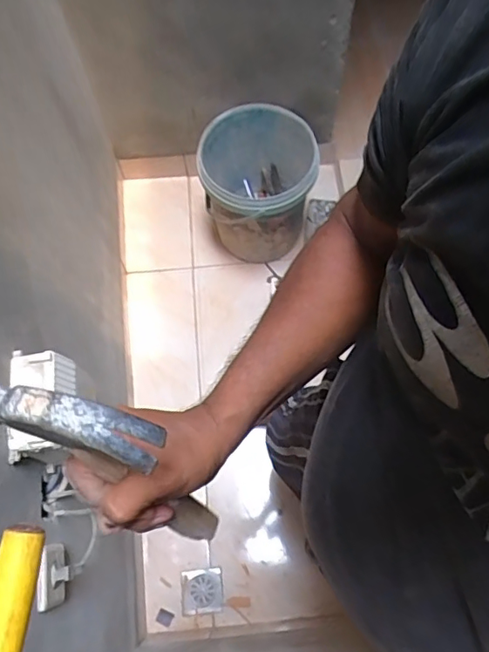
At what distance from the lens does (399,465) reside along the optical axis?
1.085ft

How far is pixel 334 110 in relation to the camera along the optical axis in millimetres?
1578

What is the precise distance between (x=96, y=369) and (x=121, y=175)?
0.82 meters

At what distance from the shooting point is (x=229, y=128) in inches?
55.22

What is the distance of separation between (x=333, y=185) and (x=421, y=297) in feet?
5.06

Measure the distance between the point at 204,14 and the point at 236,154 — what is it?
445 mm

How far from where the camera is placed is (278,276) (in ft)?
5.07

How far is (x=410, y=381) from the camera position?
0.31 meters

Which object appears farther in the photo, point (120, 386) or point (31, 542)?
point (120, 386)

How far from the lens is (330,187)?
1712mm

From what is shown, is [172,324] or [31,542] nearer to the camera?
[31,542]

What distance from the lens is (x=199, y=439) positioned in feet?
1.28

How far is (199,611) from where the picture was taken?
4.232 feet

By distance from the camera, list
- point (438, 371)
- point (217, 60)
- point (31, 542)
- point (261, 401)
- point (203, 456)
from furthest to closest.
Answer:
point (217, 60) > point (261, 401) > point (203, 456) > point (31, 542) > point (438, 371)

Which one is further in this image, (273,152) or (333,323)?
(273,152)

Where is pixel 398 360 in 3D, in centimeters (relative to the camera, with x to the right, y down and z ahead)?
(9.2, 2.0, 30.8)

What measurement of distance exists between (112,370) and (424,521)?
3.279ft

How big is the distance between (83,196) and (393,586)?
118.3cm

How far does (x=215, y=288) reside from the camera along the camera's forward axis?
1.60 meters

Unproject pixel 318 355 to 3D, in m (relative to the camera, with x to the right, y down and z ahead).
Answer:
(0.064, 0.025, 0.447)

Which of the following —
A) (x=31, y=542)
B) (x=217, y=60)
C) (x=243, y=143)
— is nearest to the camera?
(x=31, y=542)

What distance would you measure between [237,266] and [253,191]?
245mm

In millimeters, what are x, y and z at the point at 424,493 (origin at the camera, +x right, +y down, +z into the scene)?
(109, 101, 313)
